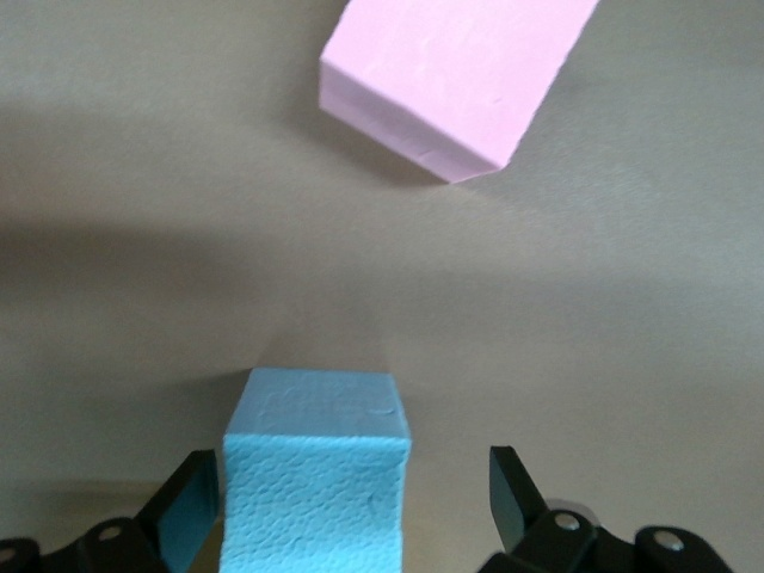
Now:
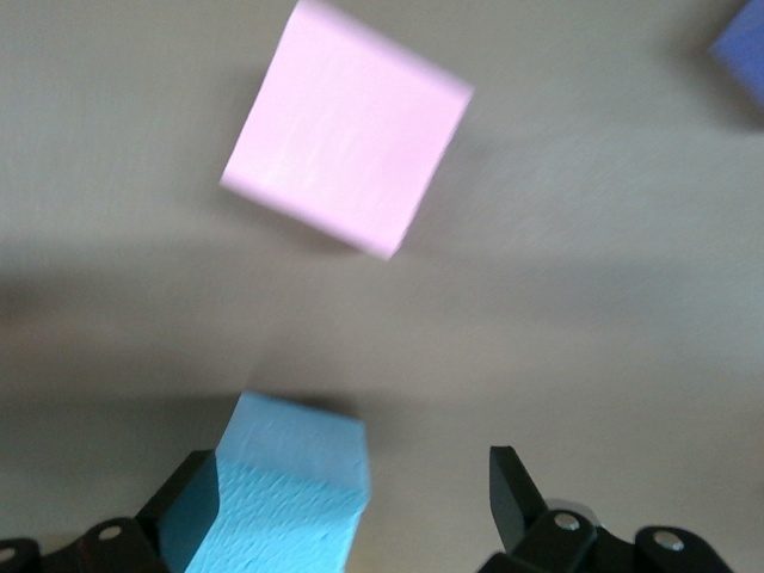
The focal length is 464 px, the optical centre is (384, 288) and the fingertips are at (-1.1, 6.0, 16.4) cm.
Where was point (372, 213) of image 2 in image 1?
[491, 112]
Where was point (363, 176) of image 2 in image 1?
[484, 66]
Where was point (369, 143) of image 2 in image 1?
[494, 28]
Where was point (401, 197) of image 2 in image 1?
[525, 96]
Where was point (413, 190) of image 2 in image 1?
[539, 88]
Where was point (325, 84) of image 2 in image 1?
out of view
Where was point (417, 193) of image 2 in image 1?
[542, 93]
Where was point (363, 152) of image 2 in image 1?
[487, 38]
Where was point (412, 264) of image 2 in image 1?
[487, 205]
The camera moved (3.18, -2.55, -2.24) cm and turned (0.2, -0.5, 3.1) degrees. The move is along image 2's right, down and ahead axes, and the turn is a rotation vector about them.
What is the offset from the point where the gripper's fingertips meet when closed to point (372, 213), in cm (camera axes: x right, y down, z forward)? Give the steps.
Same point in image 1: (491, 112)
Lens distortion: small
Corrected for the turn = (491, 112) rotated by (-0.2, 0.5, -3.1) degrees = (485, 108)
Parallax in x = 485 - 372 = 113 px
Pixels from centre = 485 - 384 = 101 px
Depth = (focal length * move right - pixels from centre * move ahead) / parallax = (464 * 3.18 - 101 * (-2.24)) / 113 = (1475.52 - (-226.24)) / 113 = 1701.76 / 113 = 15.1 cm
Right of the camera = (x - centre x) * depth / focal length = (372 - 384) * 15.1 / 464 = -0.4 cm
Down from the camera = (y - centre y) * depth / focal length = (213 - 288) * 15.1 / 464 = -2.4 cm
From the fingertips = (right, down, depth) - fingertips = (-0.4, -2.4, 15.1) - (-1.1, 6.0, 16.4) = (0.7, -8.4, -1.3) cm
If I closed now, would that point be between the fingertips? no
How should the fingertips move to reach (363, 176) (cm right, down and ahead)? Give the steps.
Same point in image 1: (484, 66)
Lens distortion: small
Corrected for the turn = (484, 66) rotated by (-0.2, 0.5, -3.1) degrees = (476, 62)
Parallax in y = 62 - 176 = -114 px
Pixels from centre = 62 - 288 = -226 px
Depth = (focal length * move down - pixels from centre * move ahead) / parallax = (464 * (-2.55) - (-226) * (-2.24)) / (-114) = (-1183.2 - 506.24) / (-114) = -1689.44 / (-114) = 14.8 cm
Right of the camera = (x - centre x) * depth / focal length = (363 - 384) * 14.8 / 464 = -0.7 cm
Down from the camera = (y - centre y) * depth / focal length = (176 - 288) * 14.8 / 464 = -3.6 cm
From the fingertips = (right, down, depth) - fingertips = (-0.7, -3.6, 14.8) - (-1.1, 6.0, 16.4) = (0.4, -9.6, -1.6) cm
If I closed now, would that point be between the fingertips? no
